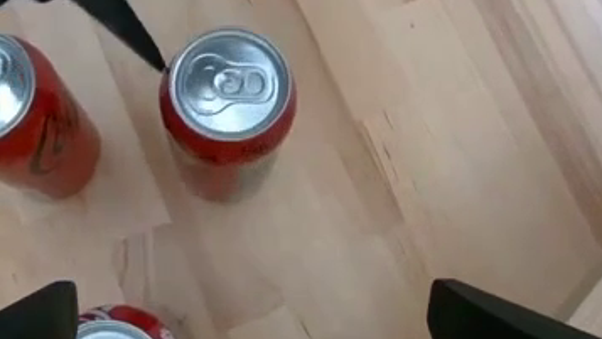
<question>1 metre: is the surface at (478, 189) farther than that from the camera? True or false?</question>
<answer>false</answer>
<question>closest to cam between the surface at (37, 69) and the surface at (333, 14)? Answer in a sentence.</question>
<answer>Pretty sure it's the surface at (37, 69).</answer>
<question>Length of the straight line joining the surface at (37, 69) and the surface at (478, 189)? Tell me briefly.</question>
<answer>~0.28 metres</answer>
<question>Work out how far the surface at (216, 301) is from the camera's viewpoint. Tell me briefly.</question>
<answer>0.34 metres or so.</answer>
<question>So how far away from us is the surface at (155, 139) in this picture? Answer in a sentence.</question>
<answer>The camera is 0.36 metres from the surface at (155, 139).</answer>
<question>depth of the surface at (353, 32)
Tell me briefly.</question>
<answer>Close to 0.40 metres.</answer>
